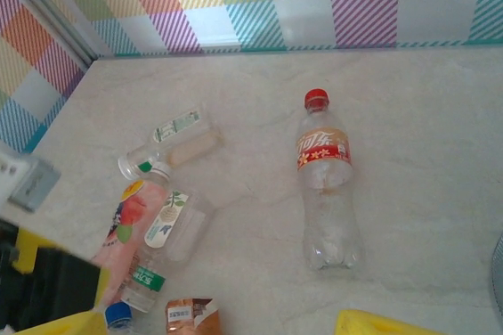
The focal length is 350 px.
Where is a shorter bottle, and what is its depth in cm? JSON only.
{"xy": [187, 137], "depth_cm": 51.6}
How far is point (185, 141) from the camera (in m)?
0.521
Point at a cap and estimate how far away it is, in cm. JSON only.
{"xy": [316, 98], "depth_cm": 45.3}
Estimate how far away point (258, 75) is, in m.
0.582
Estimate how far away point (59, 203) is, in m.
0.624
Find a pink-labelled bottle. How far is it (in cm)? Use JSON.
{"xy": [143, 198], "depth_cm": 46.8}
